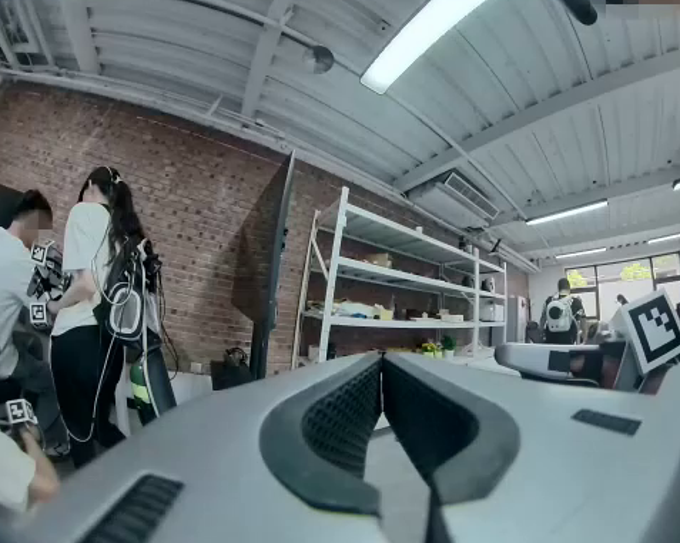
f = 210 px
Estimate how far from the lens the surface at (312,86) is. Use m. No need to be exact.
roughly 1.6m
Estimate how far from the lens the surface at (311,281) is. Use m. No need to be exact.
roughly 2.1m
Estimate how far from the lens the surface at (365,195) is. Use m. No need to be exact.
roughly 2.5m
Estimate how far from the lens the surface at (543,265) is. Use m. No need to be exact.
roughly 4.6m
